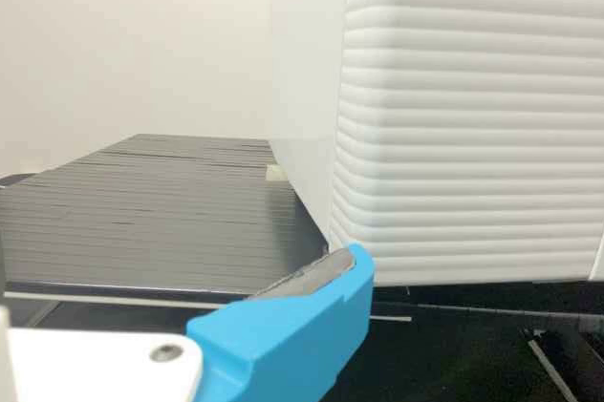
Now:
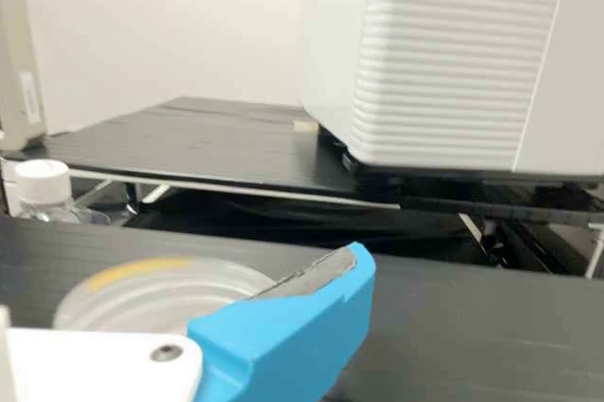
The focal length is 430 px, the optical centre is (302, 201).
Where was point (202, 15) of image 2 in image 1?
[161, 41]
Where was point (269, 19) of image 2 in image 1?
[237, 44]
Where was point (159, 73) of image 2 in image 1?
[114, 106]
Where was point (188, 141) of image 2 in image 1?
[121, 211]
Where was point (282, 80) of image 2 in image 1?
[256, 111]
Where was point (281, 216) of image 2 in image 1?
hidden
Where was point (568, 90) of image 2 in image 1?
out of view
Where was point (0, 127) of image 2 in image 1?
out of view
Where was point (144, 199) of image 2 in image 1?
hidden
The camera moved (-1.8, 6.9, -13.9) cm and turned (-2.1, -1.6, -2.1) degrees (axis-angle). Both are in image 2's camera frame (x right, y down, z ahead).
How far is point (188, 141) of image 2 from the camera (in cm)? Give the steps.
Same point in image 1: (121, 211)
Lens distortion: small
Without the rotation = (121, 211) rotated by (2.1, 1.6, 2.1) degrees = (135, 189)
Shift in x = 135 − 188 = -53 px
Pixels from centre = 135 − 302 = -167 px
Depth = (focal length × move right − pixels from centre × move ahead) / shift = (430 × (-1.8) − (-167) × (-13.9)) / (-53) = (-774 − 2321.3) / (-53) = -3095.3 / (-53) = 58.4 cm
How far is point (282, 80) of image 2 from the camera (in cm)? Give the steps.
Same point in image 1: (256, 111)
Lens distortion: small
Without the rotation = (256, 111) rotated by (2.1, 1.6, 2.1) degrees = (271, 93)
Shift in y = 93 − 80 = 13 px
Pixels from centre = 93 − 201 = -108 px
Depth = (focal length × move down − pixels from centre × move ahead) / shift = (430 × 6.9 − (-108) × (-13.9)) / 13 = (2967 − 1501.2) / 13 = 1465.8 / 13 = 112.8 cm
